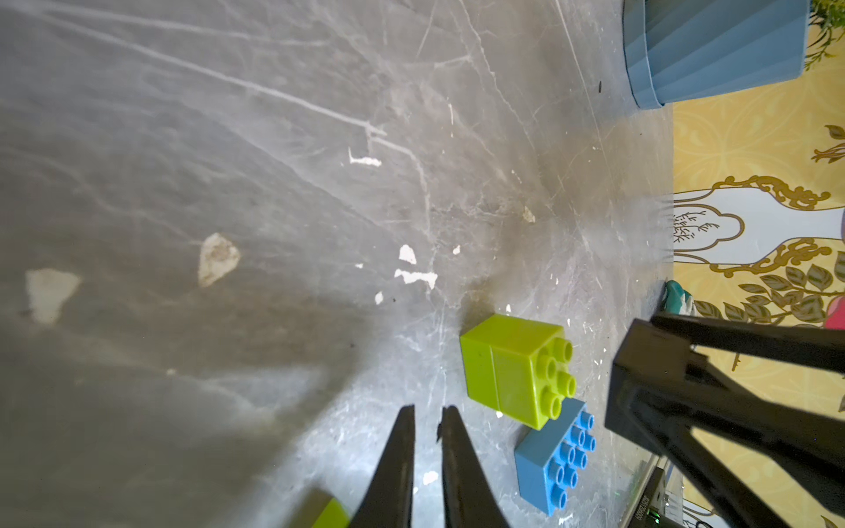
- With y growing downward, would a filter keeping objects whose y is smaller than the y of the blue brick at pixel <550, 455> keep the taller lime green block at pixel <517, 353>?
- yes
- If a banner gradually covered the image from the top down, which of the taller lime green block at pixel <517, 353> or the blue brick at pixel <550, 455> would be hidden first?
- the taller lime green block
